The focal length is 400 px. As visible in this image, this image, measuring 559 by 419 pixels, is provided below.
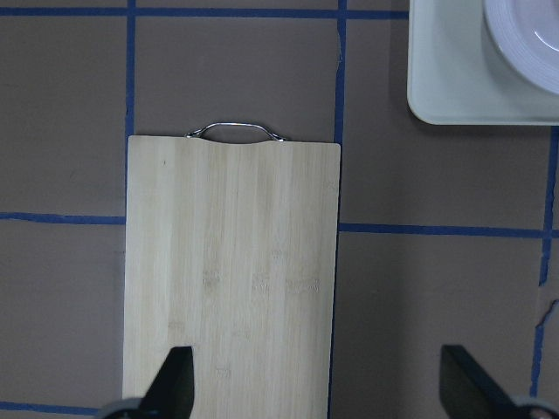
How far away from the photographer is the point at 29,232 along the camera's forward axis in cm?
48.1

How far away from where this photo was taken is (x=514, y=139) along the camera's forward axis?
1.467 feet

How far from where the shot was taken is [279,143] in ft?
1.495

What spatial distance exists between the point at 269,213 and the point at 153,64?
0.217m

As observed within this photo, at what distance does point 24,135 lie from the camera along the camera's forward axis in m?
0.474

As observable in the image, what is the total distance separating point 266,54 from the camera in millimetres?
456

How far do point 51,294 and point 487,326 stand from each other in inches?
20.20

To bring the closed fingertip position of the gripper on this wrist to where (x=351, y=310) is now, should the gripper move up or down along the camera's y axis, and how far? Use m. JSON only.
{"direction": "down", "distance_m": 0.059}

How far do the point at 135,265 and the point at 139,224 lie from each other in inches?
1.90

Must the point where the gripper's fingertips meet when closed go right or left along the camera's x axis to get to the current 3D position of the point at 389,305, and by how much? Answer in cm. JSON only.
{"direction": "right", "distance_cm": 11.1}

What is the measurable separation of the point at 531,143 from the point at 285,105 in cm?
27.7

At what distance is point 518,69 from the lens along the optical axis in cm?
43.6

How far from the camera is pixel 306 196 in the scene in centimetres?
45.7

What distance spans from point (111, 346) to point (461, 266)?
1.380 feet

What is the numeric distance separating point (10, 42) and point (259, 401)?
1.679 feet

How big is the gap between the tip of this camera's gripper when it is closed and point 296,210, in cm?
30.3

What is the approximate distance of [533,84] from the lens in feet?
1.446

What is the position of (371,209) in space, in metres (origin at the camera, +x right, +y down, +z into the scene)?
(0.101, 0.000, 0.460)

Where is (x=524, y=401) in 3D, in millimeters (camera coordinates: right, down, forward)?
(275, 221, 458)

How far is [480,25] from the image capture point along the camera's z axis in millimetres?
442

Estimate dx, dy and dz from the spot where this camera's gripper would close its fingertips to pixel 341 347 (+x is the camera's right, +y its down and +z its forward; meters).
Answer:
(0.056, 0.104, 0.311)

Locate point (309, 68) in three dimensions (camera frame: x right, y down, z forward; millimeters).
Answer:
(30, -158, 455)

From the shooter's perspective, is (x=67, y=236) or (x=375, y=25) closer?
(x=375, y=25)
